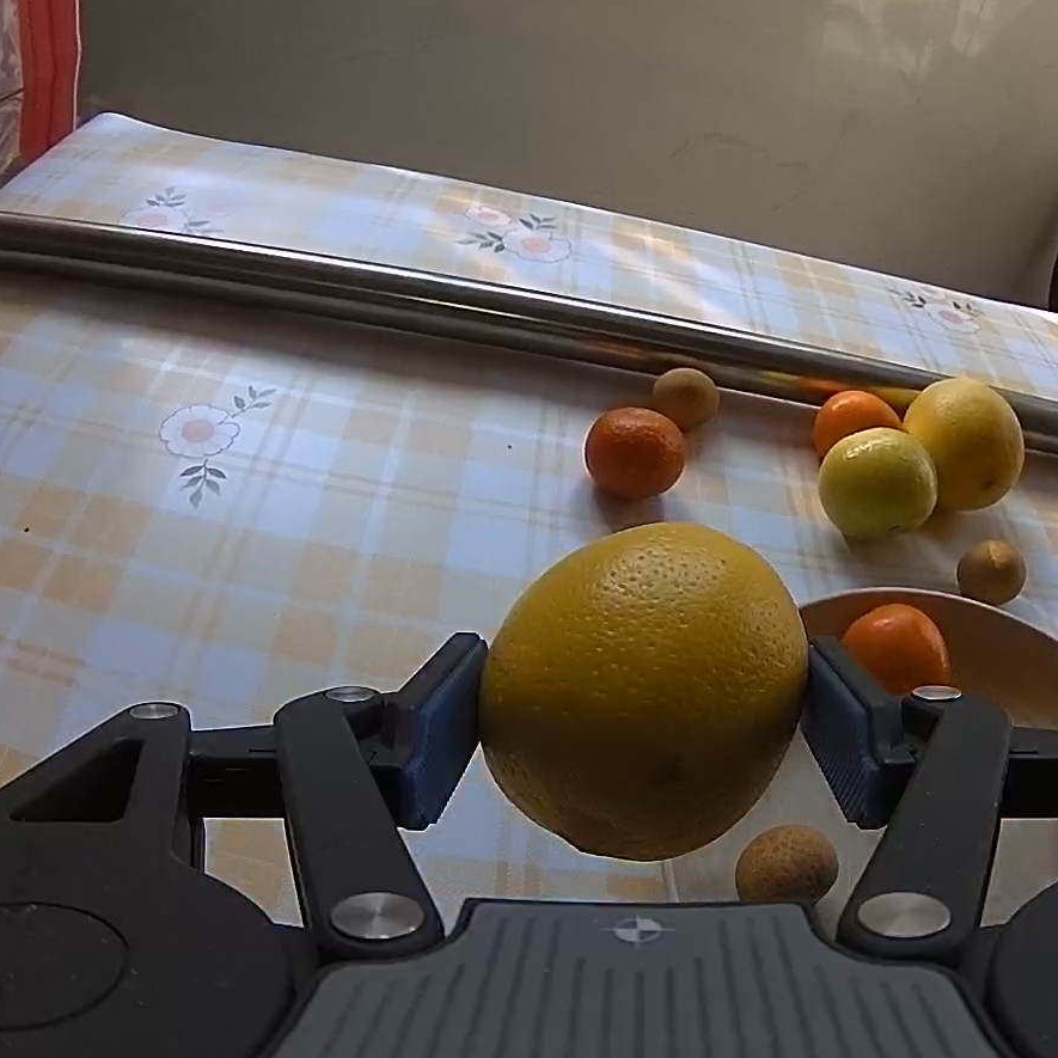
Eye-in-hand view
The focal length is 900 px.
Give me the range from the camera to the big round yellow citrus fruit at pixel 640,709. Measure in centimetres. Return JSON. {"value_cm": 12.1}
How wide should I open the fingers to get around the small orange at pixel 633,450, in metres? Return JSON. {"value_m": 0.038}
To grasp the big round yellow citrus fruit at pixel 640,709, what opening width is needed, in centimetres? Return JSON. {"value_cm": 4.7}
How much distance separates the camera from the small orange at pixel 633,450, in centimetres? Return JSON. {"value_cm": 32.9}
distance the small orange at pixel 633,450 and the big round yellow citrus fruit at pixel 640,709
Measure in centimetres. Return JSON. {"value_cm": 21.1}
